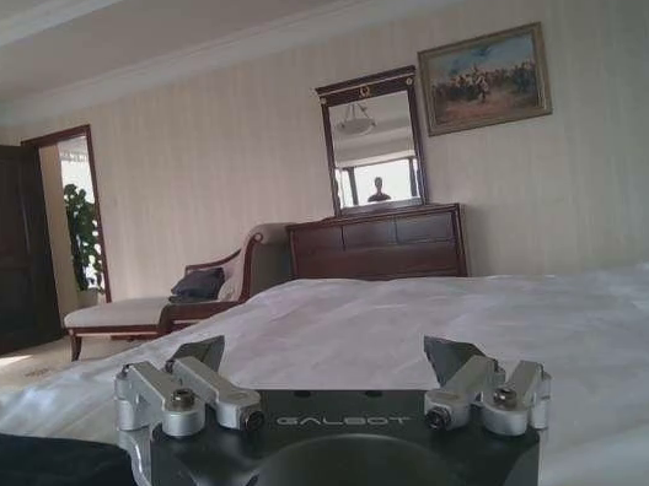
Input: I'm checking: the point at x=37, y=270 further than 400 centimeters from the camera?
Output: yes
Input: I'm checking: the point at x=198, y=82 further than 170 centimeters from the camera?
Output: yes
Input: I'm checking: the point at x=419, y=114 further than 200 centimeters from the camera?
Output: yes
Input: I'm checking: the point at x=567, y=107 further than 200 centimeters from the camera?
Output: yes
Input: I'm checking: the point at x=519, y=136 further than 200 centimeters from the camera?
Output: yes
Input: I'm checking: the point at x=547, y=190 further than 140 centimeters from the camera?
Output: yes
